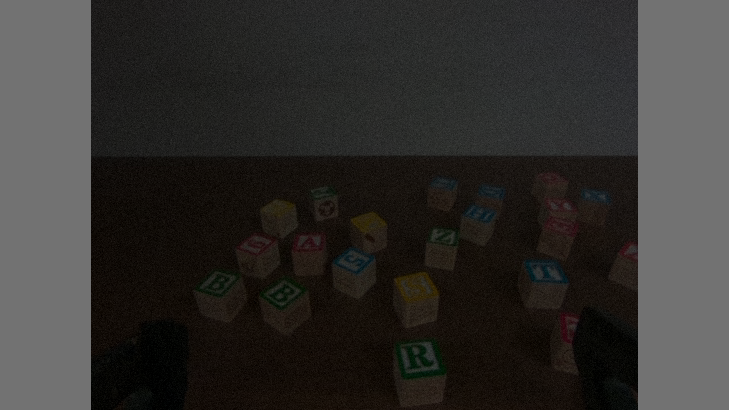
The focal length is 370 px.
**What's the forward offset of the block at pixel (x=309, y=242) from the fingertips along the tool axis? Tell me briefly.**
23.9 centimetres in the pointing direction.

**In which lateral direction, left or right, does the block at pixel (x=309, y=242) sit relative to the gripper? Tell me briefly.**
I'm going with left.

